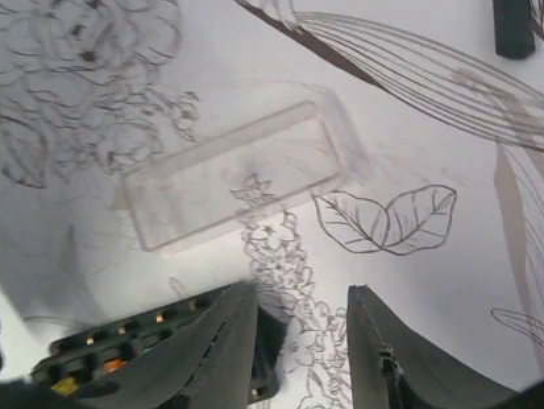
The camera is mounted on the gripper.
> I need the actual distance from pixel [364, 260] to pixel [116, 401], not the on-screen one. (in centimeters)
Around 17.6 centimeters.
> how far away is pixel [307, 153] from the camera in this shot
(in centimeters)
24.5 centimeters from the camera.
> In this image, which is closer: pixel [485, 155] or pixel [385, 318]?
Pixel [385, 318], I think.
